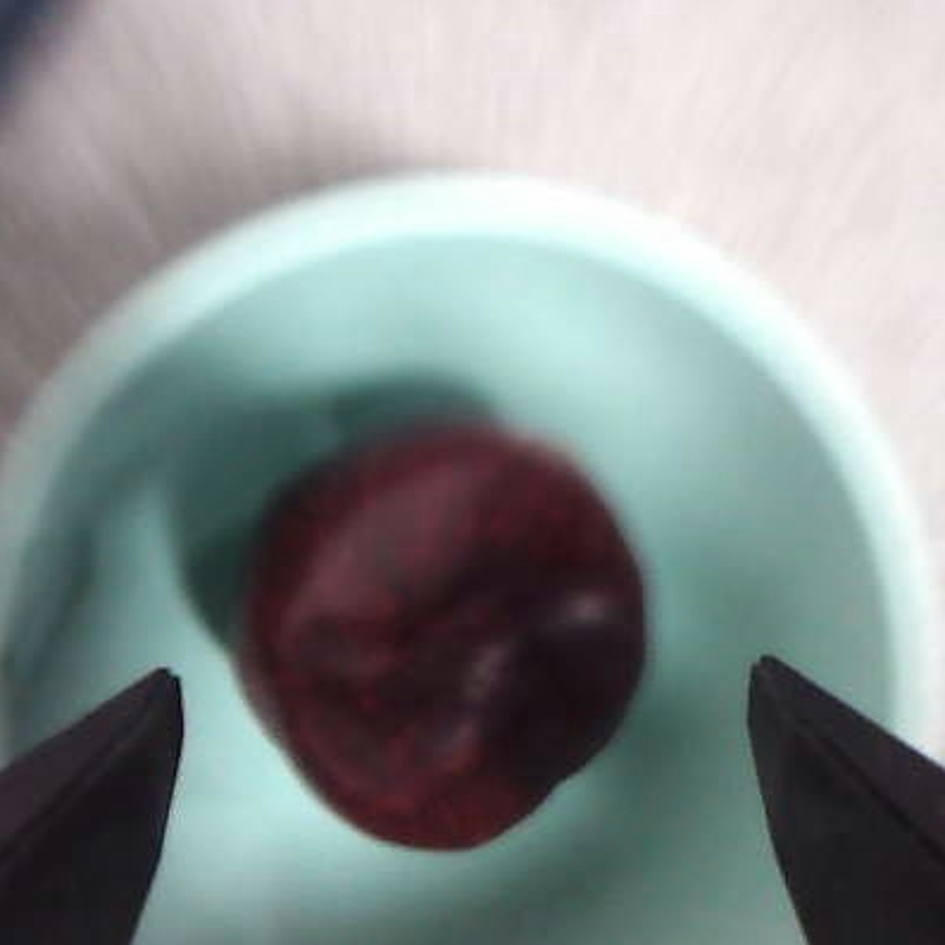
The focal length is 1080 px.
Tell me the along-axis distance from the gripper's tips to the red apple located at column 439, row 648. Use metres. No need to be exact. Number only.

0.01

